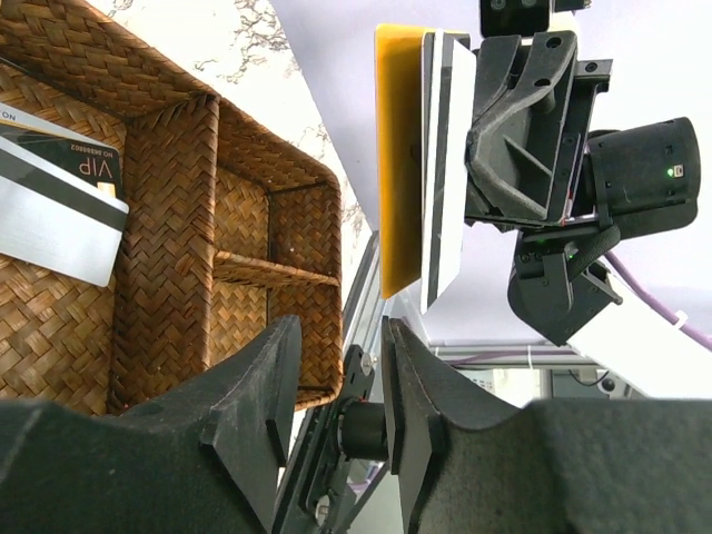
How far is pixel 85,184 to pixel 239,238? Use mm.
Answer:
142 mm
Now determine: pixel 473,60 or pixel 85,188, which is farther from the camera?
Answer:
Pixel 85,188
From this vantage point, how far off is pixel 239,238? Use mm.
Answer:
375 mm
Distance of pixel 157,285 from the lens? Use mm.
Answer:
249 mm
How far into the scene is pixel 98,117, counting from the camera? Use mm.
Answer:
264 mm
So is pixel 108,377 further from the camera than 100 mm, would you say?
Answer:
Yep
